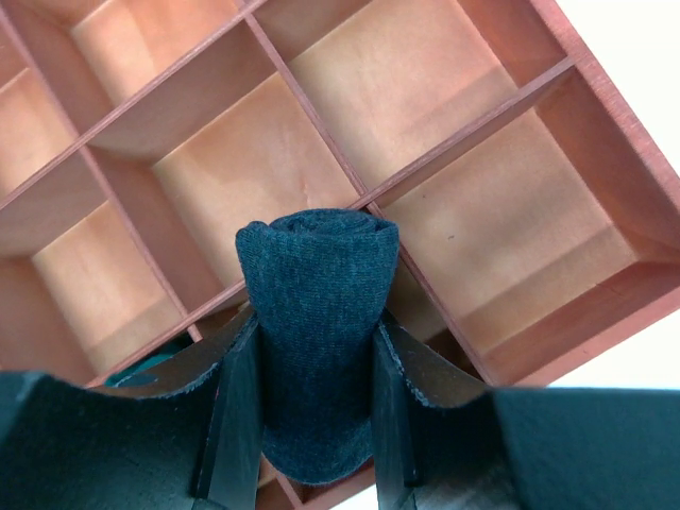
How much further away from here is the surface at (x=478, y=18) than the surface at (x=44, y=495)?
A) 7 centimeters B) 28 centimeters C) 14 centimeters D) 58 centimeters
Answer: C
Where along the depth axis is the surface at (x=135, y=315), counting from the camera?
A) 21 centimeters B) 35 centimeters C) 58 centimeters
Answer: A
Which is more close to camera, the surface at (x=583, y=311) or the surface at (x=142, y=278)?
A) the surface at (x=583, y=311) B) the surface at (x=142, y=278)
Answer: A
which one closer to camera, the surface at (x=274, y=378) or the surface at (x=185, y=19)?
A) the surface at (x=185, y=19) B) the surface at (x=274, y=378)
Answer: B
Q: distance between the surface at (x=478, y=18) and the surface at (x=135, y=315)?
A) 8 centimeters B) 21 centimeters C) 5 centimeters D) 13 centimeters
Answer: B
